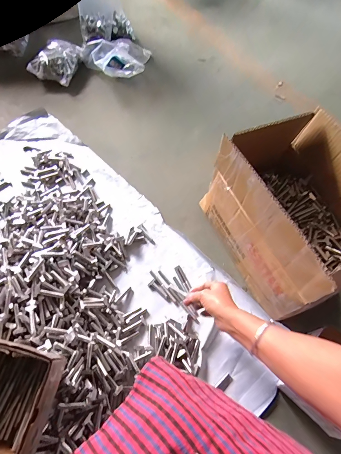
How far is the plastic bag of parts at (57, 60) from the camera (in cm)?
96.4
